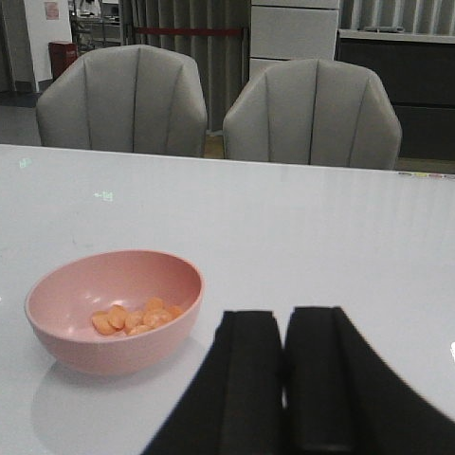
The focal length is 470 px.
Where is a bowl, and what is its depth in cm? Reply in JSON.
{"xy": [124, 279], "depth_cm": 43.3}
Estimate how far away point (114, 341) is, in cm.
31.6
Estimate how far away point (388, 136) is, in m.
1.195
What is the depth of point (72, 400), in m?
0.343
